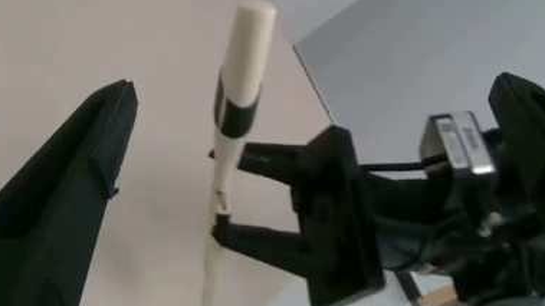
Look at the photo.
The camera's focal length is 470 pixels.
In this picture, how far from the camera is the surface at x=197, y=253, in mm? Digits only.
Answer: 534
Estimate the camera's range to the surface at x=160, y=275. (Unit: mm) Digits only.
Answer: 481
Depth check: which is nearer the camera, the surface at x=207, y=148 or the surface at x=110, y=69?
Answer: surface at x=110, y=69
